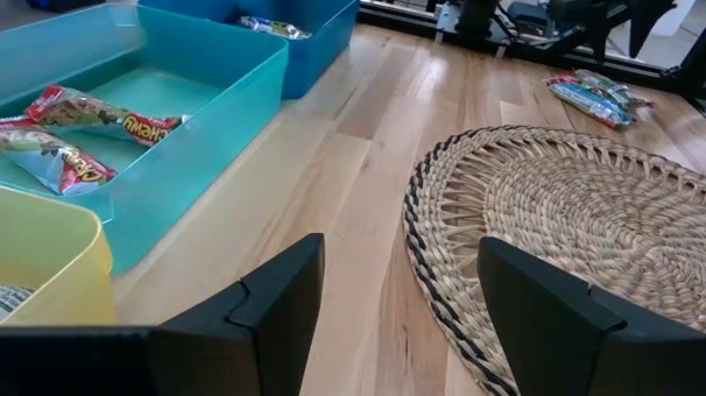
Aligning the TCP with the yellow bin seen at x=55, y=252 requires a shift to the left.
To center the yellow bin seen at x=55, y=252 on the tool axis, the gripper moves 16 cm to the left and 3 cm down.
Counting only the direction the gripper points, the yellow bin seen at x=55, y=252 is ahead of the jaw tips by 6 cm.
